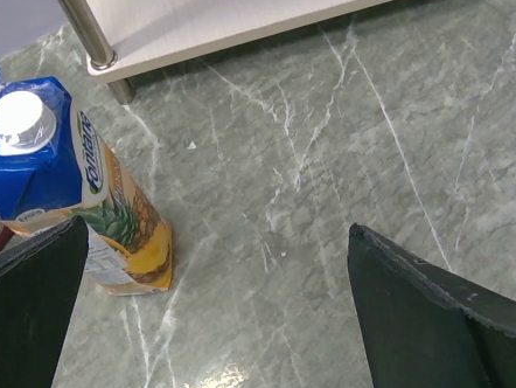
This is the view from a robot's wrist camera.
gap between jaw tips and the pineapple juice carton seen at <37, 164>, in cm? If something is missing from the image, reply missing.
13.8
